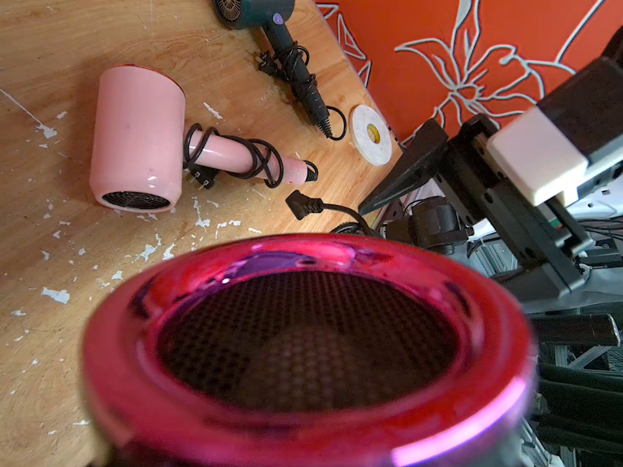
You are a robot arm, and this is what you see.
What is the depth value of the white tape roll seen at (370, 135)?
About 60.9 centimetres.
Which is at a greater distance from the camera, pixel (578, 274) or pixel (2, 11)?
Pixel (2, 11).
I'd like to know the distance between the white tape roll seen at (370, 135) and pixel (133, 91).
About 46.2 centimetres.
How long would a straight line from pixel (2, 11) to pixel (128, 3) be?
About 12.2 centimetres.
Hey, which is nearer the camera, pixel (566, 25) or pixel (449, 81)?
Pixel (566, 25).
